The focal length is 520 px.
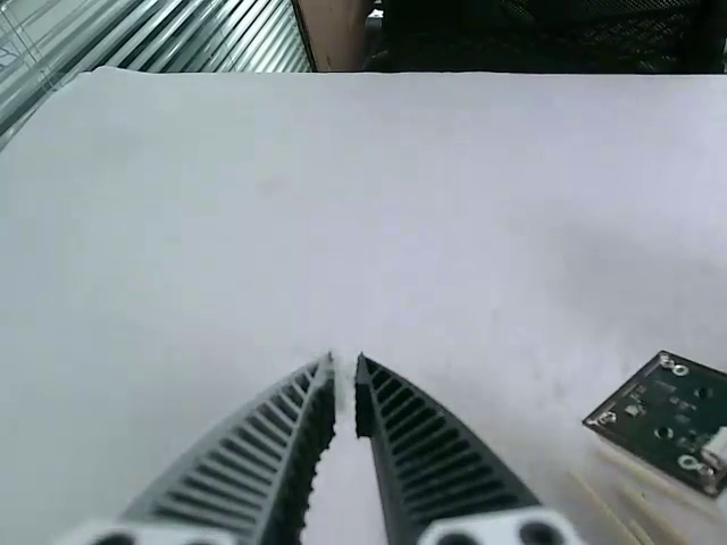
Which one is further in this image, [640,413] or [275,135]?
[275,135]

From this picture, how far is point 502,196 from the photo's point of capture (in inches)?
12.78

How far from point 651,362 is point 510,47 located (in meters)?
0.41

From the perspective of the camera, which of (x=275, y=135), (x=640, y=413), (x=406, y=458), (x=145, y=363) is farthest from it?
(x=275, y=135)

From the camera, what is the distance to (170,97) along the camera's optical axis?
440 mm

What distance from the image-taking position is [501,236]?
12.08 inches

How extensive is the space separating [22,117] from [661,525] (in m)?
0.55

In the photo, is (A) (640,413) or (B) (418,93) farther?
(B) (418,93)

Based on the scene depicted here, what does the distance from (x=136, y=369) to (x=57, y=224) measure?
0.487 ft

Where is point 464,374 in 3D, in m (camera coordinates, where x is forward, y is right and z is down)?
(0.260, 0.056, 0.054)

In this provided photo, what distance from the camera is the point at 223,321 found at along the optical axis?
298 millimetres

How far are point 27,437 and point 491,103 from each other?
359mm

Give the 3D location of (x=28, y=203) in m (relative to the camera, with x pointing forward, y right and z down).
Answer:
(0.383, -0.239, -0.046)

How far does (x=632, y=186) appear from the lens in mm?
317

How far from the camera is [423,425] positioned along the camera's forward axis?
10.8 cm

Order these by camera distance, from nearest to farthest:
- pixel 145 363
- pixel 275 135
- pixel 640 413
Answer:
pixel 640 413 < pixel 145 363 < pixel 275 135

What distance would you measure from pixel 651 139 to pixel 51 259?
1.323ft

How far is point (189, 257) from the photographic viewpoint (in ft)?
1.09

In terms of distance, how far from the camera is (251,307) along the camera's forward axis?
302 millimetres

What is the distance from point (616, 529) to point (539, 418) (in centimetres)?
5.3

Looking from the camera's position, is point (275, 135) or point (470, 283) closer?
point (470, 283)

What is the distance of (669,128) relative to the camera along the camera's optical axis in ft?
1.12

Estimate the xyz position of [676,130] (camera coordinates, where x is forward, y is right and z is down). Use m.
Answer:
(0.340, 0.212, -0.089)
